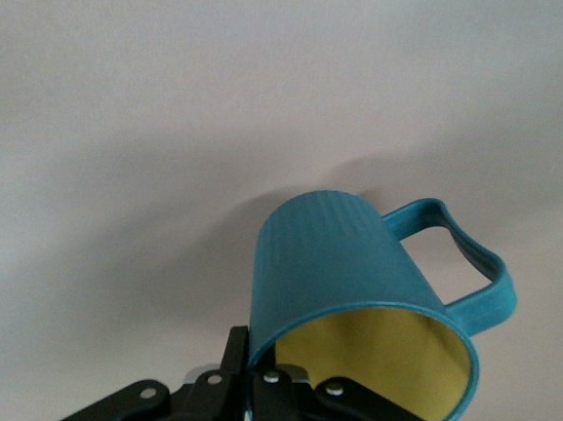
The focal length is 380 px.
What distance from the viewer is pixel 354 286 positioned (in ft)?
0.41

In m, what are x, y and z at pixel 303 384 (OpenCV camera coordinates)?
(0.007, 0.056, 0.120)

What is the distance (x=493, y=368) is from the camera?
13.08 inches

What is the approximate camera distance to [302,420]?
9.3 centimetres

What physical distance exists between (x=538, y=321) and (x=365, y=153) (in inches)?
8.24

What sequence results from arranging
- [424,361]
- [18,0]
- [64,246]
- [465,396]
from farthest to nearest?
[64,246]
[18,0]
[424,361]
[465,396]

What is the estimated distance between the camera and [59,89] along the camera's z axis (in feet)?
0.77

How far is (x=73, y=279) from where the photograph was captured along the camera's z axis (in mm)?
296

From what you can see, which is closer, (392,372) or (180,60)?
(392,372)

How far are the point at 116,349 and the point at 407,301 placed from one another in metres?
0.29

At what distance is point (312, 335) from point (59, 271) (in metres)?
0.21

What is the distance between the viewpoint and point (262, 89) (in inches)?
9.52

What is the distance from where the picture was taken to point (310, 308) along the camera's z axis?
0.396 feet

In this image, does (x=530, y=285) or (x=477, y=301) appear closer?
(x=477, y=301)

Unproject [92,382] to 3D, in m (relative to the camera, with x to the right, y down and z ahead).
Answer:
(-0.175, 0.160, 0.347)

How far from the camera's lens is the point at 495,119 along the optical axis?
246mm

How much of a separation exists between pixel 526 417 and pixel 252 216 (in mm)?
322

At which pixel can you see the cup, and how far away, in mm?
(364, 304), 117 mm
